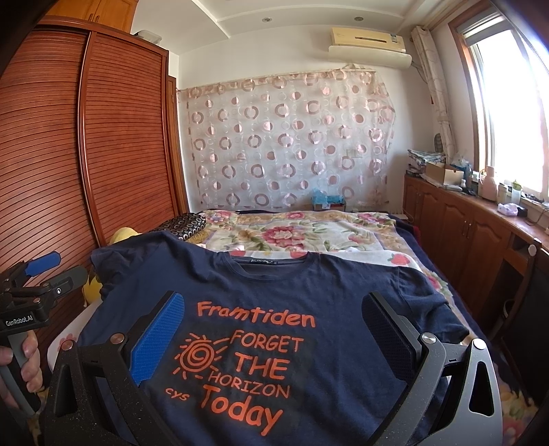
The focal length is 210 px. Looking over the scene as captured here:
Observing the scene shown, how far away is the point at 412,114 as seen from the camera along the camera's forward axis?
5.315ft

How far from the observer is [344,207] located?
1.903 m

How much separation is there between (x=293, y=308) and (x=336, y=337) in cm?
8.6

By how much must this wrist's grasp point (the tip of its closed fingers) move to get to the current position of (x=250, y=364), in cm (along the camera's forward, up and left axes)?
(9.4, -12.2, 2.8)

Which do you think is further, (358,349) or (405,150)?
(405,150)

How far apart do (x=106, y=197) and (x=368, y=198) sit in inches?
87.16

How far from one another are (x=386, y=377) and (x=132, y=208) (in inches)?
49.98

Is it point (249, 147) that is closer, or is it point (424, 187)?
point (424, 187)

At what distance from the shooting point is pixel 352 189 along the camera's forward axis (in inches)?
80.63

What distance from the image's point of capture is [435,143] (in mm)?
1634

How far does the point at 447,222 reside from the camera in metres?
1.182

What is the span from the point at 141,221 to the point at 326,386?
1244 millimetres

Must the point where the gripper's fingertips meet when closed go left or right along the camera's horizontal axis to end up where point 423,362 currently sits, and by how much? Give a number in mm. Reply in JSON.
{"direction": "right", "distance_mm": 52}

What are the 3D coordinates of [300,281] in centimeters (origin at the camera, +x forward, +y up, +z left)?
(38.2, -8.5, -4.9)

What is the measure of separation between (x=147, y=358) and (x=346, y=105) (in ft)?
7.452

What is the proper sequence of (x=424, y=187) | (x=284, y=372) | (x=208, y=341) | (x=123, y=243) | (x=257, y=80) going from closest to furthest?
(x=284, y=372), (x=208, y=341), (x=123, y=243), (x=424, y=187), (x=257, y=80)

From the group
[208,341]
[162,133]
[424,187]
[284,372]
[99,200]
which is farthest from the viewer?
[424,187]

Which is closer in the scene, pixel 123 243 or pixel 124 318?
pixel 124 318

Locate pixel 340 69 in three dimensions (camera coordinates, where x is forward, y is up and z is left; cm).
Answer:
(158.4, 167.0, -68.5)

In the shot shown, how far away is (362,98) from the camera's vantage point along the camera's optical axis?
5.480 ft

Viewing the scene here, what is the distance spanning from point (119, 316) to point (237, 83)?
232.6cm

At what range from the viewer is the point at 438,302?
0.252 meters

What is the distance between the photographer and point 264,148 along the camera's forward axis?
205.5 cm

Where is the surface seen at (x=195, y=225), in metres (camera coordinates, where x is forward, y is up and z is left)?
(0.538, 0.025, 0.206)

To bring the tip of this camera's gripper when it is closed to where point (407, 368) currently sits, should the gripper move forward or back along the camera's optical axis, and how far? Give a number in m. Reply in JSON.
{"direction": "back", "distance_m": 0.072}

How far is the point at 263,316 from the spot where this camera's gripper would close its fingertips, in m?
0.197

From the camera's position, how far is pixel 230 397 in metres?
0.177
